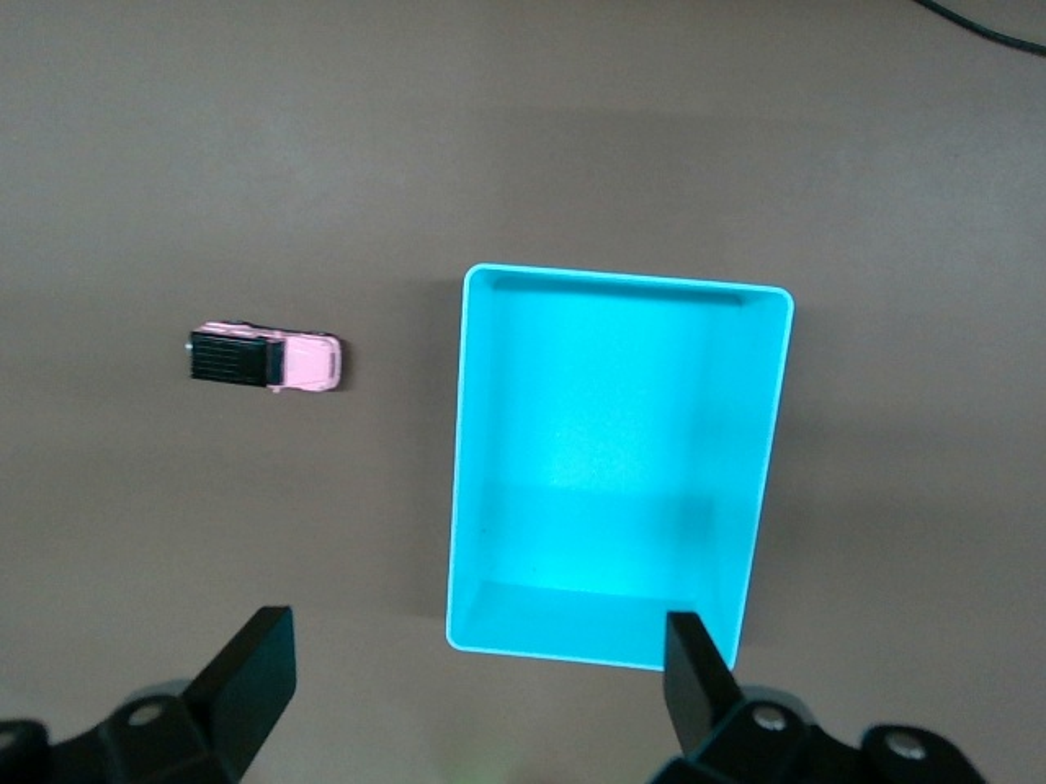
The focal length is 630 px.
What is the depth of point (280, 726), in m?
0.64
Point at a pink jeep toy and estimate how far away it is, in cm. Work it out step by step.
Position in the image: (234, 351)
Opposite edges: (186, 346), (340, 368)
Span in pixels = sqrt((340 - 186)**2 + (368 - 346)**2) = 156 px
Physical span ~ 12.2 cm
Depth = focal length * physical span / span in pixels = 630 * 12.2 / 156 = 49.3 cm
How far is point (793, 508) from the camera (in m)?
0.55
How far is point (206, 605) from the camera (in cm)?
61.3
